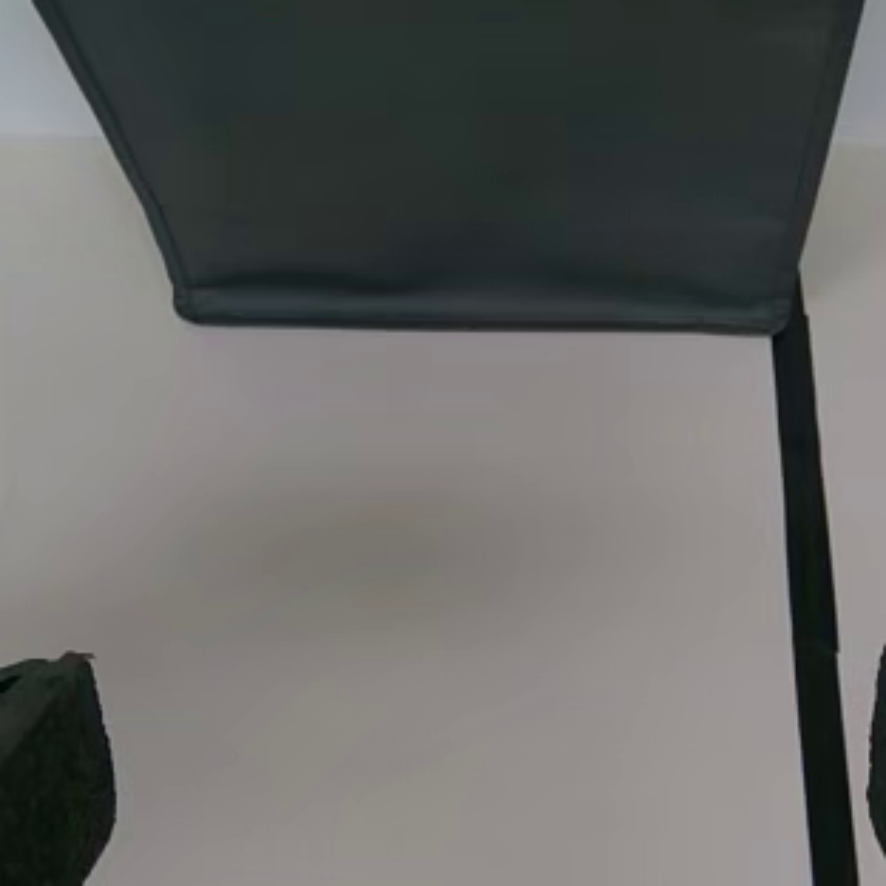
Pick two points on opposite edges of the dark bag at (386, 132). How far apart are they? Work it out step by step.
Actual span ≈ 28.8 cm
Edge pixels: (106, 132), (830, 132)
Apparent span = 830 - 106 = 724 px
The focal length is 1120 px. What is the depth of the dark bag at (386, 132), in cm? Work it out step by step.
Distance from the camera = focal length × actual span / apparent span = 1120 × 28.8 / 724 = 44.6 cm
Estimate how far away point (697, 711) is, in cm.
45.7
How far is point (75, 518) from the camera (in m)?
0.491
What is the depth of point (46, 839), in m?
0.101
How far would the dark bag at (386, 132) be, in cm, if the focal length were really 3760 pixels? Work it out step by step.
Distance from the camera = focal length × actual span / apparent span = 3760 × 28.8 / 724 = 149.6 cm
